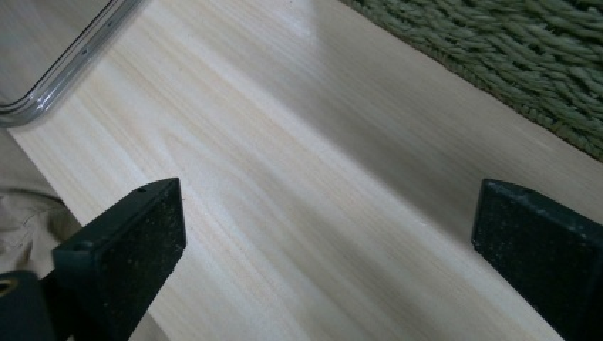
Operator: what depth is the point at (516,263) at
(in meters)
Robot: 0.078 m
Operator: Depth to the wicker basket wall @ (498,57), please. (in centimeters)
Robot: 11.5 cm
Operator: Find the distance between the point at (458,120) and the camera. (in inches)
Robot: 5.4 in
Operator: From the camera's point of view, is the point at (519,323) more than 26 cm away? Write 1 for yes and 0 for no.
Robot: 0
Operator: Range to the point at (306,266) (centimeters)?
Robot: 13.6 cm
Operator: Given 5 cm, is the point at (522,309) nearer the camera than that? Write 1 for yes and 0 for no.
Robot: 0
